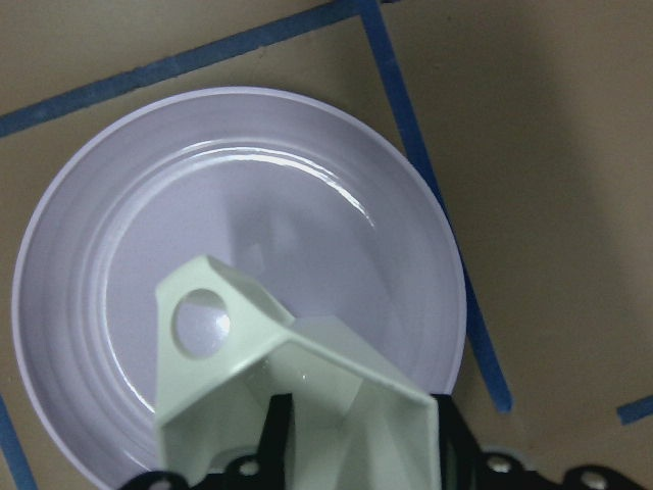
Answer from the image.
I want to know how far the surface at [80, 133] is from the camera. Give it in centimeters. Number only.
22.6
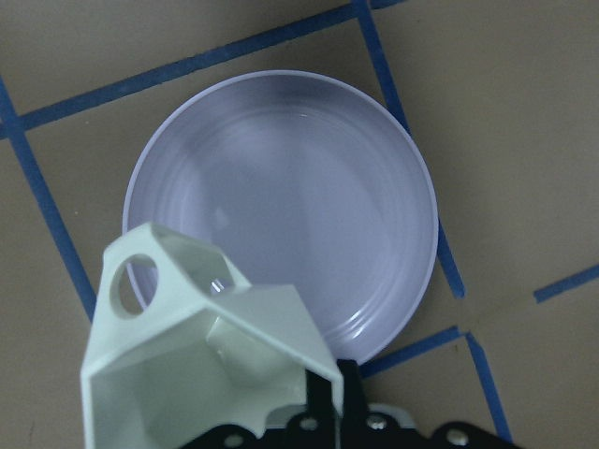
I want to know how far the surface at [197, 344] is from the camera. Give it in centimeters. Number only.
18.0
